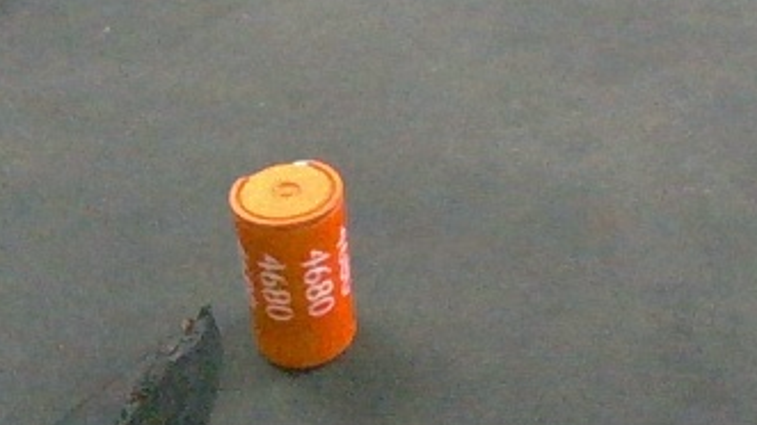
Need the left-right offset of the orange cap wrt the fingertips. No need to be exact.
9cm to the left.

The orange cap: how far in front of the fingers, along the direction the hand points? No need to be exact.
Around 21cm.

